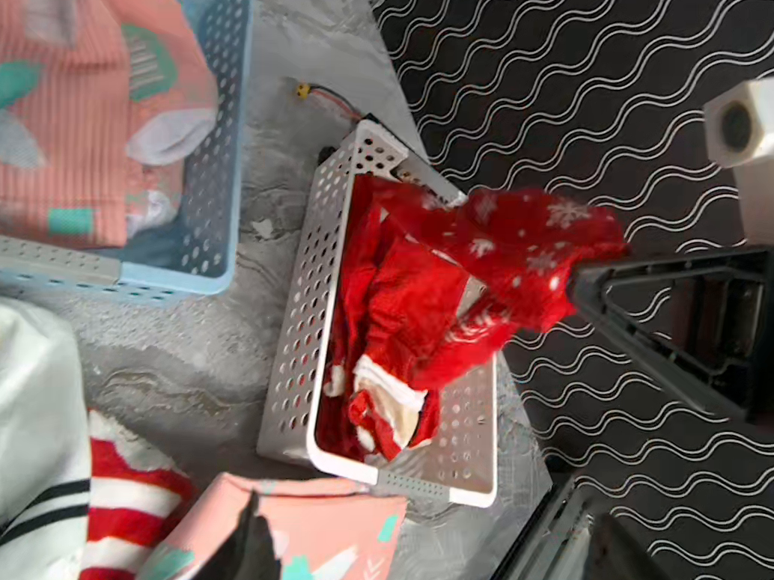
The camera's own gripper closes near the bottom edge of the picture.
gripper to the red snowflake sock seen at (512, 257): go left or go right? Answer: right
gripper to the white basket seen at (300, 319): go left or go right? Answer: left
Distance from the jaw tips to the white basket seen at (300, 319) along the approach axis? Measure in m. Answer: ~0.283 m
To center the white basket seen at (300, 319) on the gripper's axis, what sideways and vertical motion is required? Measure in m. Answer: left by 0.109 m, then down by 0.135 m
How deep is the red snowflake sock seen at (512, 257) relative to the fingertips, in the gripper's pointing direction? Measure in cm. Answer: ~15.1 cm
